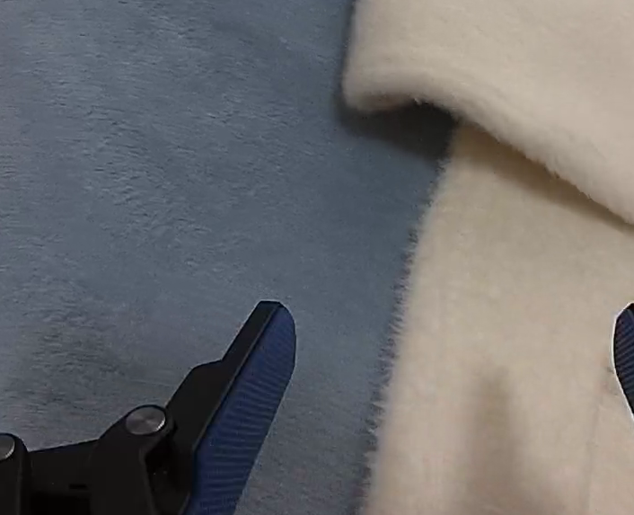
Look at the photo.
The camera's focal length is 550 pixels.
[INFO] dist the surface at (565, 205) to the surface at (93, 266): 0.179 m
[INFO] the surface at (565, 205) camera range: 0.201 m
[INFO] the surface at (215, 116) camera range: 0.217 m
